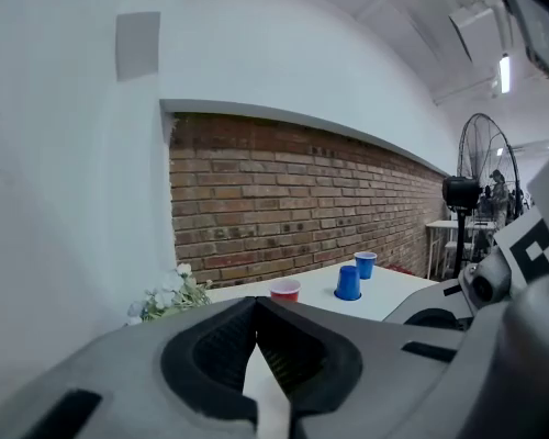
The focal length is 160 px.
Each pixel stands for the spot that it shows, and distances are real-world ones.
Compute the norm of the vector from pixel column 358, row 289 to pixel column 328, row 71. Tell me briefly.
Straight line: 109.7 cm.
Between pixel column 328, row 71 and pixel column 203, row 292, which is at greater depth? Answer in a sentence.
Pixel column 328, row 71 is further away.
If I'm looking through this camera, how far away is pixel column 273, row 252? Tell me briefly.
Close to 77.5 cm.
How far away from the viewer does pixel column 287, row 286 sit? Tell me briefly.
Looks like 35.3 cm.
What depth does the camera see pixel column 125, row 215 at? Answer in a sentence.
Pixel column 125, row 215 sits about 35.3 cm away.
